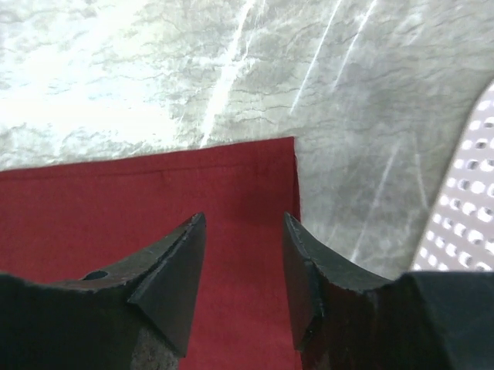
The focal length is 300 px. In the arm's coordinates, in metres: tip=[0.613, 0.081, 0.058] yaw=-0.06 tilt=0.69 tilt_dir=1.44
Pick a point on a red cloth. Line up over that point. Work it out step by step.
Red cloth: pixel (72, 219)
Spot straight below the gripper: (241, 201)
Error right in the picture ≈ -0.103 m
Error up in the picture ≈ -0.009 m
Picture right, in the arm's axes = (cos(yaw), sin(yaw)) = (cos(-0.06), sin(-0.06)) = (0.998, -0.060)
Picture up, in the arm's axes = (-sin(yaw), cos(yaw)) = (0.060, 0.998)
Move = error right × picture right + error up × picture up = -0.103 × (0.998, -0.060) + (-0.009) × (0.060, 0.998) = (-0.103, -0.003) m
Goal = tip + move = (0.613, 0.081) + (-0.103, -0.003) = (0.510, 0.078) m
Distance to move = √((-0.103)² + (-0.003)²) = 0.103 m
Already lined up (within 0.02 m)? 0.103 ≥ 0.02, so no
